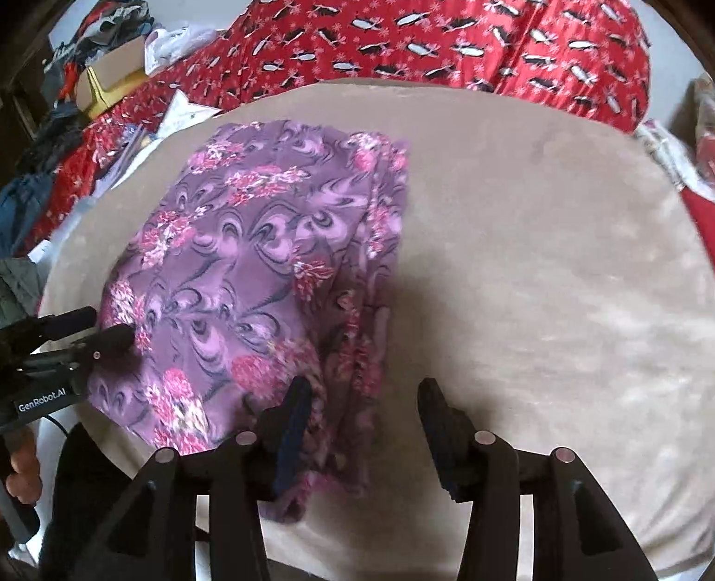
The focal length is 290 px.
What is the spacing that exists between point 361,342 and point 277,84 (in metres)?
0.59

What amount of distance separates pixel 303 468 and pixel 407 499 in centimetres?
5.4

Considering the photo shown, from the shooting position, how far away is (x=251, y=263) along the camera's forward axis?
5.65 inches

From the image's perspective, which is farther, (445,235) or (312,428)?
(445,235)

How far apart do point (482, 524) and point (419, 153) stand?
25.7 cm

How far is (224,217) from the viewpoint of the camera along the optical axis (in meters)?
0.17

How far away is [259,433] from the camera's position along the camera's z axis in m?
0.07

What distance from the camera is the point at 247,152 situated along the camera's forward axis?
22.1cm

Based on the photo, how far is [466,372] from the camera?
0.441 ft

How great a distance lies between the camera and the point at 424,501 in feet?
0.35

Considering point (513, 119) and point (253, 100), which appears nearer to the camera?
point (513, 119)

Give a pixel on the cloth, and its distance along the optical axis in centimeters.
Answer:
(263, 270), 14.1 centimeters

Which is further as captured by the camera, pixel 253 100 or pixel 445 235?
pixel 253 100

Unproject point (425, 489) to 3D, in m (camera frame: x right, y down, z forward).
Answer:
(0.033, 0.095, 0.110)

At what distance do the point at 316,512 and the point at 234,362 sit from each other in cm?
8.7

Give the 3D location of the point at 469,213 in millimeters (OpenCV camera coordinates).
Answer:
(79, -55, 186)

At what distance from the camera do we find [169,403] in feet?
0.41

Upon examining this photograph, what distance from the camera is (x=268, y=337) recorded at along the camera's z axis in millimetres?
127
